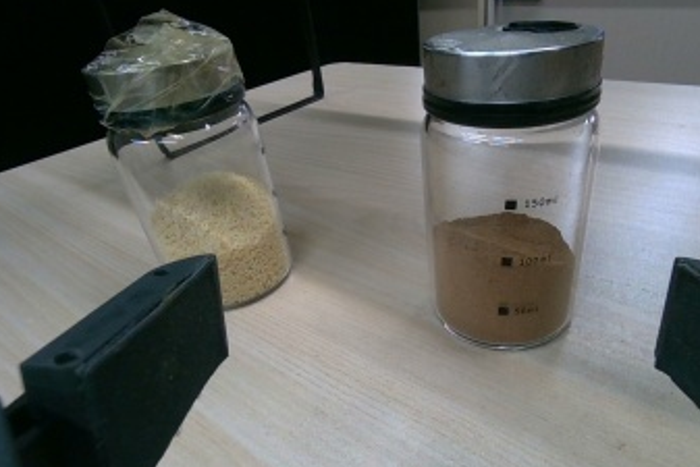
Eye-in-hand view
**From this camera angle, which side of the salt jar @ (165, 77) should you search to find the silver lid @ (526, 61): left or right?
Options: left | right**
right

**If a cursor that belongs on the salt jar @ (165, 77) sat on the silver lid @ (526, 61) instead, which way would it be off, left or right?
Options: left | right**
right

